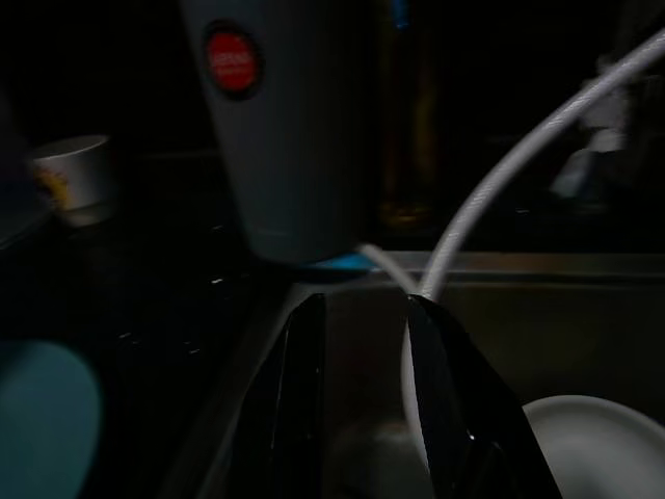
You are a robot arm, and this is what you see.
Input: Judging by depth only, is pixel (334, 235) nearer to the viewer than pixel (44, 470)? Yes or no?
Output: No.
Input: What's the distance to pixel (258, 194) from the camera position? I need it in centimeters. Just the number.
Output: 34.5
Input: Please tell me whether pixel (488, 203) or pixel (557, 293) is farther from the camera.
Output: pixel (557, 293)
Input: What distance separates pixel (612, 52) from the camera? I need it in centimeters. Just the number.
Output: 32.7
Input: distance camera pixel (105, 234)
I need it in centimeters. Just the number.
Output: 44.9
